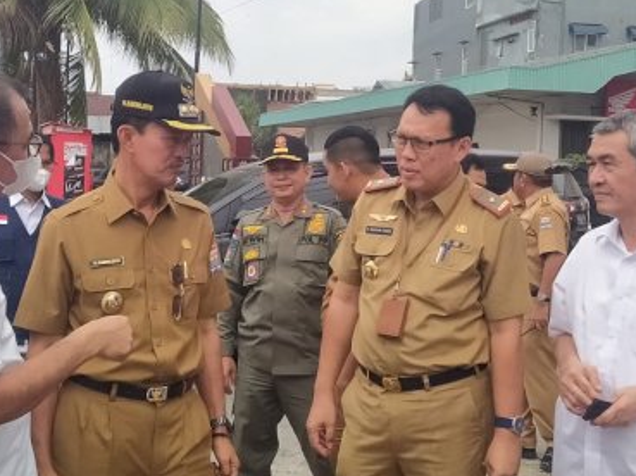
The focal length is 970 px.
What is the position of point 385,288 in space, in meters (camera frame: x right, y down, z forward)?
(0.22, 0.17, 3.24)

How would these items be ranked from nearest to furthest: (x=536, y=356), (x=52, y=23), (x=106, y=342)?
(x=106, y=342) < (x=536, y=356) < (x=52, y=23)

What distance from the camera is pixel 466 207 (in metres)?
3.26

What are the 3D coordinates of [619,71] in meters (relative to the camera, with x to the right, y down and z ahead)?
(5.04, -2.79, 16.30)

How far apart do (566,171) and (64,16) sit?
9.04m

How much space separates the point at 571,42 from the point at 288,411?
107 ft

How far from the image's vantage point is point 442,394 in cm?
311

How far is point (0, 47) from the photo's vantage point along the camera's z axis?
54.2 feet

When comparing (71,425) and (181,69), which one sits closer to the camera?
(71,425)

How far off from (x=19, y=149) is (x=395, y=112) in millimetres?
21484

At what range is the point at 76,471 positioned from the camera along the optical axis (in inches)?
111

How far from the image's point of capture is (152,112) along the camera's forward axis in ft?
9.51

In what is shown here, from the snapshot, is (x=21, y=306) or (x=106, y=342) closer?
(x=106, y=342)

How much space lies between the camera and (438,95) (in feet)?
10.5

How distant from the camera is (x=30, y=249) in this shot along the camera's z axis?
4747 mm

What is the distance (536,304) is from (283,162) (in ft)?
6.76

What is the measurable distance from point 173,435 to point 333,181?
194 centimetres

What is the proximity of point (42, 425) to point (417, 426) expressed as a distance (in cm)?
115

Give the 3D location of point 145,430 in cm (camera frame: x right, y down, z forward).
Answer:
(-50, 56, 286)

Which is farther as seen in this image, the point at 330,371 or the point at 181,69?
the point at 181,69

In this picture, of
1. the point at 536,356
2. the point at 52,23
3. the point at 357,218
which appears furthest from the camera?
the point at 52,23

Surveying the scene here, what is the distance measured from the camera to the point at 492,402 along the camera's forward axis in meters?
3.23

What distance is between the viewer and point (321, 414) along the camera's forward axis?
3552 mm
